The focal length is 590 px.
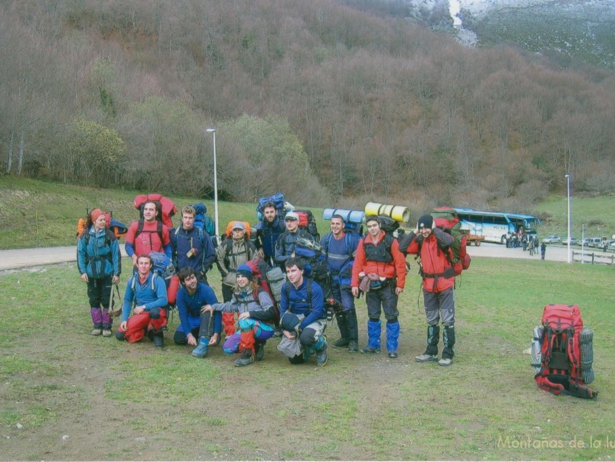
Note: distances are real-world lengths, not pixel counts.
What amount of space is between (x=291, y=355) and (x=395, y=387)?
148 cm

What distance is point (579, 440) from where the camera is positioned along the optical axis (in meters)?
5.66

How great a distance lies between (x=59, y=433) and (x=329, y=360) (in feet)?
12.6

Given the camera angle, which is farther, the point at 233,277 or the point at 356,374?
the point at 233,277

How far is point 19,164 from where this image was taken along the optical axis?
33938 millimetres

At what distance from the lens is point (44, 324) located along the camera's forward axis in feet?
30.9

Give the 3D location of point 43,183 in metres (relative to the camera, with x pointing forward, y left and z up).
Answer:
(34.24, 15.42, 2.79)

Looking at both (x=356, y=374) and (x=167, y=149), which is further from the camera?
(x=167, y=149)

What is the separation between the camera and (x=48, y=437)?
5.34m

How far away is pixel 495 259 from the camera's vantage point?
33.3 metres

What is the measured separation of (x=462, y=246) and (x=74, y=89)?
1734 inches

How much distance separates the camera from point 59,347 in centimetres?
811

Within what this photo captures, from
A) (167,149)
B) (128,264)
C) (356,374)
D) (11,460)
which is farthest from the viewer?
(167,149)

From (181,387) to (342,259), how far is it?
3135 mm

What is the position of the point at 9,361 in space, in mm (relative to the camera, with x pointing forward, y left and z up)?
(7268, 3705, -1617)

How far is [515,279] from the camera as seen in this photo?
21257 millimetres

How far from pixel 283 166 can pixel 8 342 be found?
51.8m

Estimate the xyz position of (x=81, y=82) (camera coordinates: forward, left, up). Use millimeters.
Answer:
(47573, 18340, 12052)

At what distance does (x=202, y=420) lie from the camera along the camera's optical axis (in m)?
5.90

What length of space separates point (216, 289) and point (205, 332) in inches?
272

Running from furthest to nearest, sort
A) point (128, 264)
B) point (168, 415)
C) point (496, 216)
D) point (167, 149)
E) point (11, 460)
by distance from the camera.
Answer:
point (496, 216), point (167, 149), point (128, 264), point (168, 415), point (11, 460)

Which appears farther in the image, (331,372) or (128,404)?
(331,372)

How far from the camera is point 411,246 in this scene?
8.04 meters
